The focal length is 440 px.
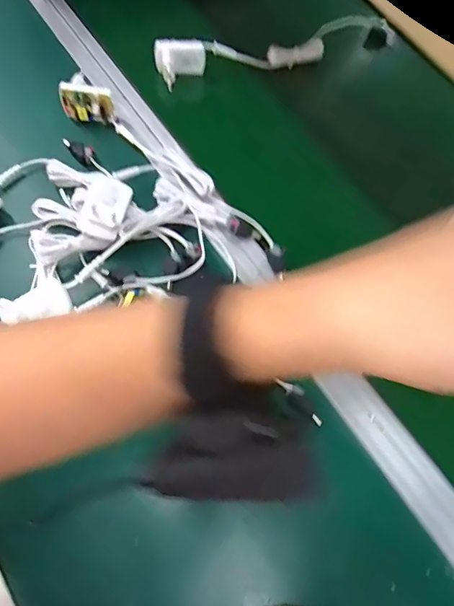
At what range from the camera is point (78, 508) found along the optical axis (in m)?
0.365

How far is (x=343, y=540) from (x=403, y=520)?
0.053 m

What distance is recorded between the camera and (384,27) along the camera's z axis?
2.062 ft

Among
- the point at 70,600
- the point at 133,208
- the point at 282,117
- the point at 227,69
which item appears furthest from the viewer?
the point at 282,117

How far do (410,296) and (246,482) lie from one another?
0.308 feet

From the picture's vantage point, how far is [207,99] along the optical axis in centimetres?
59.9

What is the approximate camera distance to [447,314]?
14.9 centimetres

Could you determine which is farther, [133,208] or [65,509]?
[133,208]

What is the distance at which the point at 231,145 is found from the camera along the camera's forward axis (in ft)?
2.129

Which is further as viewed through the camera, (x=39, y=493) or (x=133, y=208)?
(x=133, y=208)

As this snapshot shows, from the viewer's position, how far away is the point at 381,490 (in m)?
0.372

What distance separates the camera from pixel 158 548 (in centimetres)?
37.1

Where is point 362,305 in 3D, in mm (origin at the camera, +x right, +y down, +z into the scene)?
(48, 1, 154)

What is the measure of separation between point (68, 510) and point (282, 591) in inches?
7.43

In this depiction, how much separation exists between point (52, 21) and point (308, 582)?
704 millimetres

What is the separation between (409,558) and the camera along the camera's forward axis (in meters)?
0.356

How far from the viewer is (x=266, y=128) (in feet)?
2.138

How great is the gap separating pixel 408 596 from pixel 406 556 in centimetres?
2.8

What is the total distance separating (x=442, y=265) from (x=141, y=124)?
44.3 centimetres

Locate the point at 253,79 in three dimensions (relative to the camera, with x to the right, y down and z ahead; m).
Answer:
(0.037, -0.313, 0.611)

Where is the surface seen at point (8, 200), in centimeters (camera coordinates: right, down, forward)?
(-24.4, -11.4, 48.4)

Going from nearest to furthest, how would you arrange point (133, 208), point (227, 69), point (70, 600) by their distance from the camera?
1. point (70, 600)
2. point (133, 208)
3. point (227, 69)

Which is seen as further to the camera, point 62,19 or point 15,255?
point 62,19
